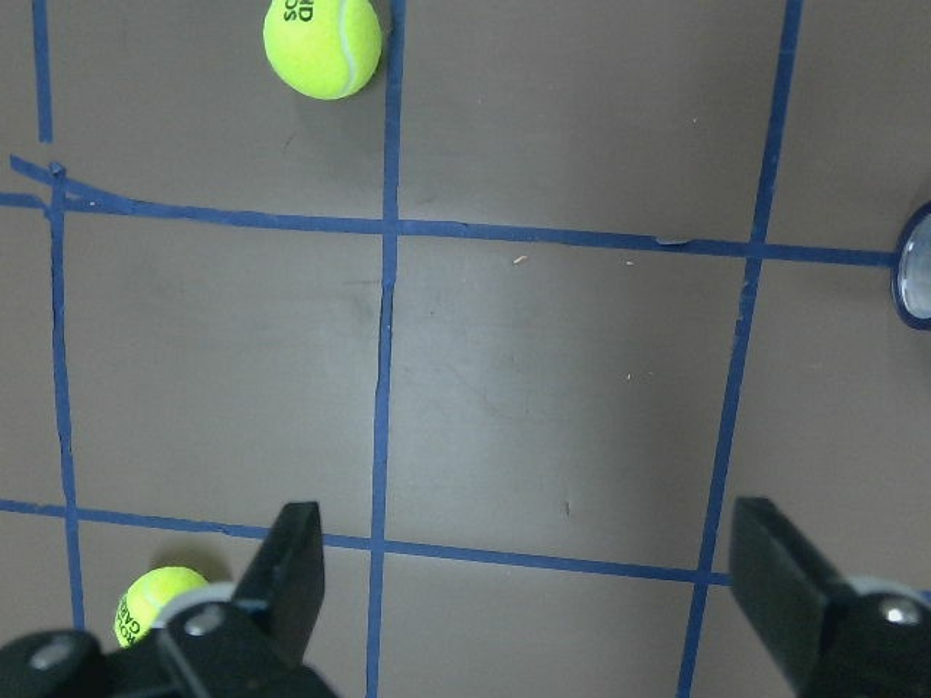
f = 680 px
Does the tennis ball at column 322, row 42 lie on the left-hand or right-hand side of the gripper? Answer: left
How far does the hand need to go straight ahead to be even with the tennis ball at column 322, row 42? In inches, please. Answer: 9.6 inches
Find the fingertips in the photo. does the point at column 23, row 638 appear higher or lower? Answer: lower
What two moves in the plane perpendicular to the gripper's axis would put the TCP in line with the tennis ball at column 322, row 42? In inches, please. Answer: 4.0 inches left, then 6.2 inches up
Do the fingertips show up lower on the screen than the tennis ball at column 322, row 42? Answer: yes
